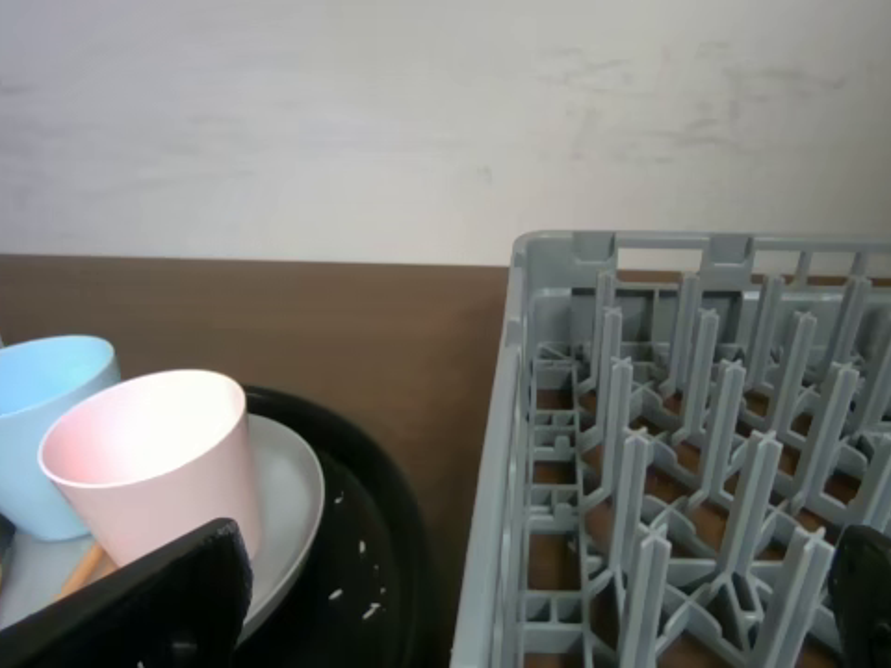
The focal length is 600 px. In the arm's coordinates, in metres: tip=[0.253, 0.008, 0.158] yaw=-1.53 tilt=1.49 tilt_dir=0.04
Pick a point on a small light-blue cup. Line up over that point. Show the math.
Small light-blue cup: pixel (10, 390)
Where the gripper would land: below the image
Error right in the image ~ -0.266 m
Error up in the image ~ 0.182 m
Image right, in the arm's axes = (cos(yaw), sin(yaw)) = (cos(-1.53), sin(-1.53)) = (0.041, -0.999)
Image up, in the arm's axes = (-sin(yaw), cos(yaw)) = (0.999, 0.041)
Move = error right * image right + error up * image up = -0.266 * (0.041, -0.999) + 0.182 * (0.999, 0.041) = (0.171, 0.273) m
Target = tip + move = (0.253, 0.008) + (0.171, 0.273) = (0.424, 0.281) m
Distance to move = sqrt(0.171**2 + 0.273**2) = 0.322 m
Already lined up (within 0.02 m)? 0.322 >= 0.02, so no
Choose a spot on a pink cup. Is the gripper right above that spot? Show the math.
Pink cup: pixel (147, 451)
Where the gripper would land: below the image
Error right in the image ~ -0.183 m
Error up in the image ~ 0.153 m
Image right, in the arm's axes = (cos(yaw), sin(yaw)) = (cos(-1.53), sin(-1.53)) = (0.041, -0.999)
Image up, in the arm's axes = (-sin(yaw), cos(yaw)) = (0.999, 0.041)
Move = error right * image right + error up * image up = -0.183 * (0.041, -0.999) + 0.153 * (0.999, 0.041) = (0.145, 0.189) m
Target = tip + move = (0.253, 0.008) + (0.145, 0.189) = (0.398, 0.197) m
Distance to move = sqrt(0.145**2 + 0.189**2) = 0.238 m
Lined up (within 0.02 m)? 0.238 >= 0.02, so no
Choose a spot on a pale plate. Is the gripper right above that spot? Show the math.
Pale plate: pixel (290, 483)
Where the gripper would land: below the image
Error right in the image ~ -0.136 m
Error up in the image ~ 0.184 m
Image right, in the arm's axes = (cos(yaw), sin(yaw)) = (cos(-1.53), sin(-1.53)) = (0.041, -0.999)
Image up, in the arm's axes = (-sin(yaw), cos(yaw)) = (0.999, 0.041)
Move = error right * image right + error up * image up = -0.136 * (0.041, -0.999) + 0.184 * (0.999, 0.041) = (0.178, 0.143) m
Target = tip + move = (0.253, 0.008) + (0.178, 0.143) = (0.431, 0.151) m
Distance to move = sqrt(0.178**2 + 0.143**2) = 0.228 m
Lined up (within 0.02 m)? 0.228 >= 0.02, so no
